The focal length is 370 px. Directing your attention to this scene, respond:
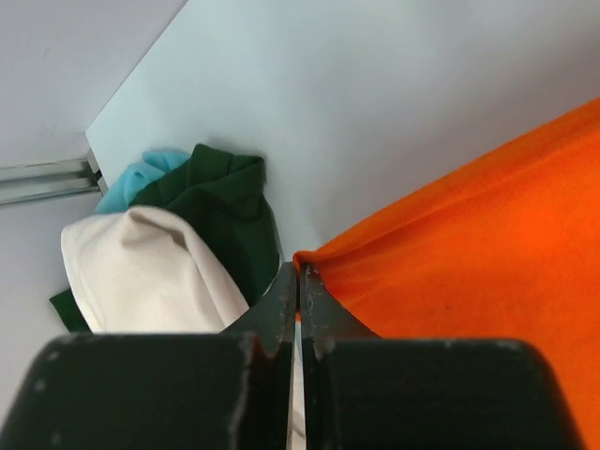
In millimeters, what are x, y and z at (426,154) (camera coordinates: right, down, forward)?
(57, -34, 169)

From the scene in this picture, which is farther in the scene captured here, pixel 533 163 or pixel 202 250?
pixel 202 250

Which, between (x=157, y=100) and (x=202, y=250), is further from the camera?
(x=157, y=100)

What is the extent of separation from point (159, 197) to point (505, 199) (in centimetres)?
20.0

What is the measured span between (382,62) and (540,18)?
0.06 meters

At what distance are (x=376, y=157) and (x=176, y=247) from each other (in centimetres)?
11.3

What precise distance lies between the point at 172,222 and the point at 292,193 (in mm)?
69

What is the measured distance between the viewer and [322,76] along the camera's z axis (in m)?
0.19

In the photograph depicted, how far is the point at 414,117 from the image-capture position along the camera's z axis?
0.17m

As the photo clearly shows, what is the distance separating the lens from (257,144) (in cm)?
22.3

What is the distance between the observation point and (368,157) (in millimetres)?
184

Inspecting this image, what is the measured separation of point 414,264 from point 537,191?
64 mm

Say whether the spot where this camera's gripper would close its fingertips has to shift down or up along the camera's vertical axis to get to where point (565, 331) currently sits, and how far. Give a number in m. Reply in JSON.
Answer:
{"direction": "down", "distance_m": 0.029}

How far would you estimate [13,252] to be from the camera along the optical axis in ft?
1.10

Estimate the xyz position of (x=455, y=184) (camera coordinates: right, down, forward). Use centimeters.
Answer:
(6.9, -2.0, 16.6)

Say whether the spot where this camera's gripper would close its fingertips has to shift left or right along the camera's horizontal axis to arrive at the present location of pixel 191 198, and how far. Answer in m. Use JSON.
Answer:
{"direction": "left", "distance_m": 0.063}

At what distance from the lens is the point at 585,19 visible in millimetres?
127

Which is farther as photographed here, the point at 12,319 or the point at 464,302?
the point at 12,319

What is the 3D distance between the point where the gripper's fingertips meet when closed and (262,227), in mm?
80

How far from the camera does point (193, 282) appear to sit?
20.1cm

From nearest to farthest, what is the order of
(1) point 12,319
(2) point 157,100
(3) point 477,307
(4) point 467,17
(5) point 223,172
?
(4) point 467,17 → (3) point 477,307 → (5) point 223,172 → (2) point 157,100 → (1) point 12,319

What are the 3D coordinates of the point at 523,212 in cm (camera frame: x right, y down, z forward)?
(9.7, -0.7, 16.0)

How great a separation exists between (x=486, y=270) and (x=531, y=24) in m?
0.10

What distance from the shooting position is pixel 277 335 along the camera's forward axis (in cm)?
7.8

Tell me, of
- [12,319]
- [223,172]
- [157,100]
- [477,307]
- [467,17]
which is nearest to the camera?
[467,17]

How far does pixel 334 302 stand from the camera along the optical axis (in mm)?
101

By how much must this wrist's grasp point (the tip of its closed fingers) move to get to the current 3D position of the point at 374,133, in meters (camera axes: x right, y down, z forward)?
(0.037, -0.064, 0.030)
